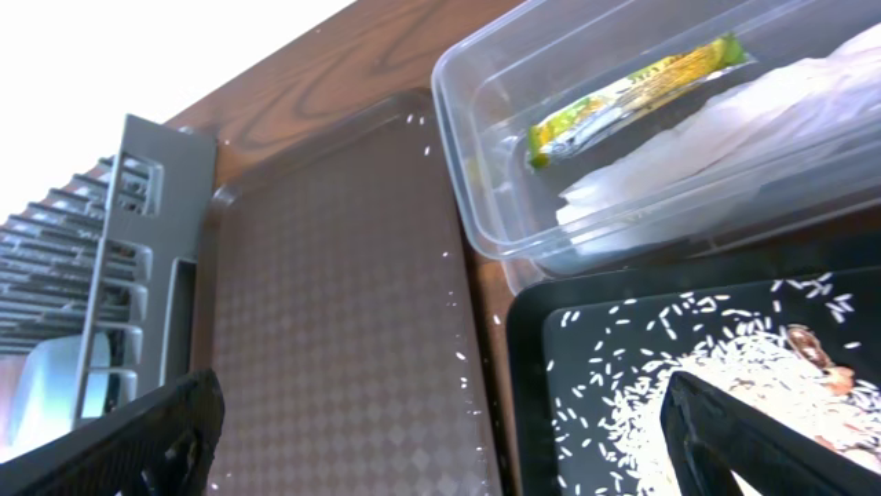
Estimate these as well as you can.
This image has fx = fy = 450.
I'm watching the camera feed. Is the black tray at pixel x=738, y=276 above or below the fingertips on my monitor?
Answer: above
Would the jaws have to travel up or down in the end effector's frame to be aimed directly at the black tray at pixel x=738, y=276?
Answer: down
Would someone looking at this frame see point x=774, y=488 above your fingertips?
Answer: no
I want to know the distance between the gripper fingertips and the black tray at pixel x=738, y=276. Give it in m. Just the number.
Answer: 0.217
